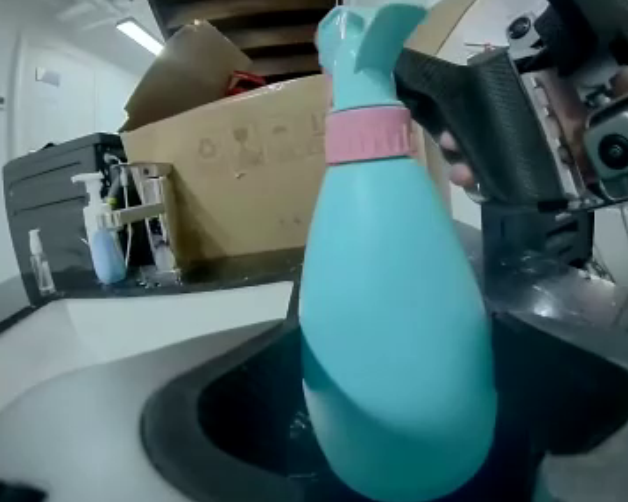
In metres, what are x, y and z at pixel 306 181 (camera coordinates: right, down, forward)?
(-0.014, -0.108, 0.416)

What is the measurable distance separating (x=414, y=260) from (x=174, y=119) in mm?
463

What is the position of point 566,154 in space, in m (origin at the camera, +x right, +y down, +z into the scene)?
(0.132, -0.046, 0.093)

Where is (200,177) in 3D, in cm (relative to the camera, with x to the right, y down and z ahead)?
(-18.8, -11.2, 43.1)

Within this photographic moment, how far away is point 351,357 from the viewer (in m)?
0.076

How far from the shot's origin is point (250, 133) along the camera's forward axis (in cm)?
39.0

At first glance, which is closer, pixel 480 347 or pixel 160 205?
pixel 480 347

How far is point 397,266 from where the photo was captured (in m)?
0.070

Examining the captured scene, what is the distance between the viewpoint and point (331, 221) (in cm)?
7.9

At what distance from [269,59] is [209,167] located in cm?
203.8

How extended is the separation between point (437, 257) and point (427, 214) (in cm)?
1.3

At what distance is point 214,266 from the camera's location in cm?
45.4

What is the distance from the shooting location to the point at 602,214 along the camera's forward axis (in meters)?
0.410

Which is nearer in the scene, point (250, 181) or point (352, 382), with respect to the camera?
point (352, 382)

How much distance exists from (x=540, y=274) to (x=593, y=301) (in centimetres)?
6.1

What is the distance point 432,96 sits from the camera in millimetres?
101

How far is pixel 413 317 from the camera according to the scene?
69mm

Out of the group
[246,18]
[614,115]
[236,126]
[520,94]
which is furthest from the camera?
[246,18]

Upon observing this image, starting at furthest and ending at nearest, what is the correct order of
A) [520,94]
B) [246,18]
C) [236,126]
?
[246,18], [236,126], [520,94]

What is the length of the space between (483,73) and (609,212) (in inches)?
26.60

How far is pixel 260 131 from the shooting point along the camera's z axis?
1.270 feet

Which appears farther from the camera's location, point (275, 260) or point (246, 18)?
point (246, 18)

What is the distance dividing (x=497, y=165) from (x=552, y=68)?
64 millimetres
